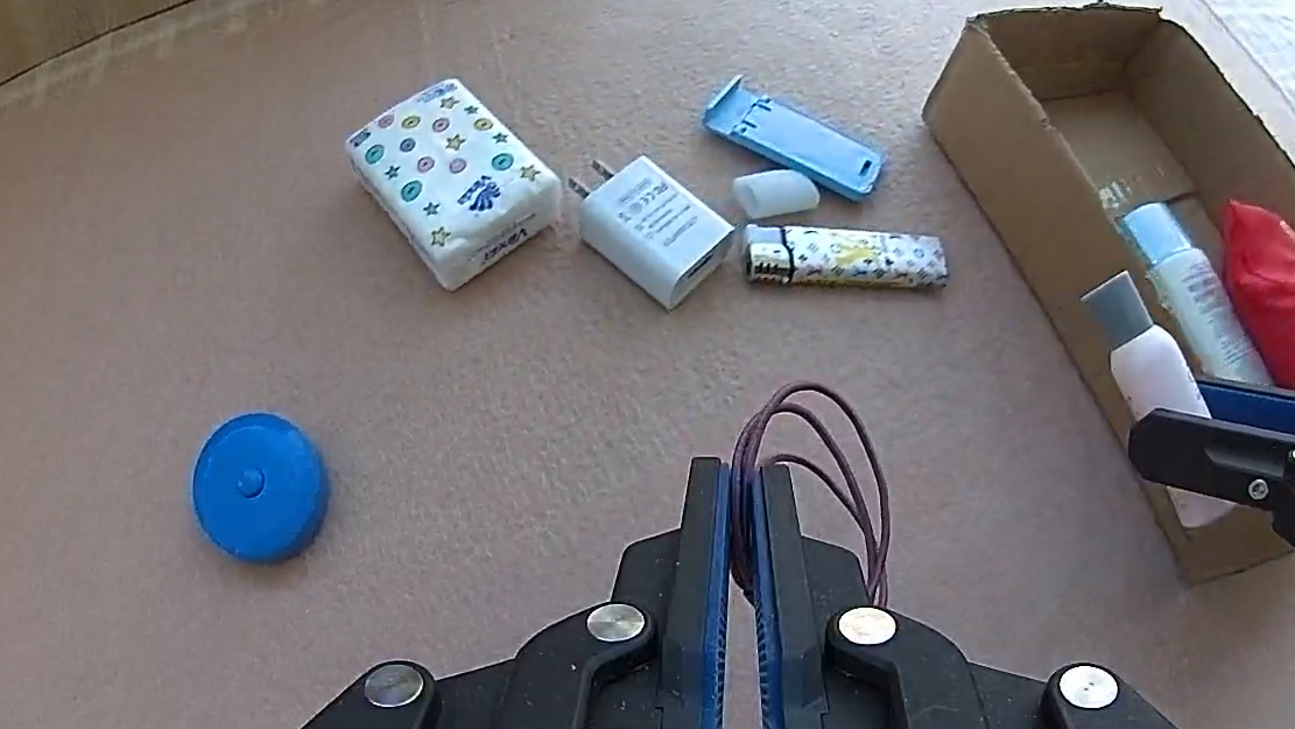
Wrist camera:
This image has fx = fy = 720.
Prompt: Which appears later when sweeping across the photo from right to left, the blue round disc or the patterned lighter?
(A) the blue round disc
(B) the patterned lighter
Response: A

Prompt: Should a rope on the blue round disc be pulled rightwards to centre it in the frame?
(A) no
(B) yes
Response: B

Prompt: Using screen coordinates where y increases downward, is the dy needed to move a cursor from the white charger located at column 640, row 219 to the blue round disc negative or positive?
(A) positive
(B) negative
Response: A

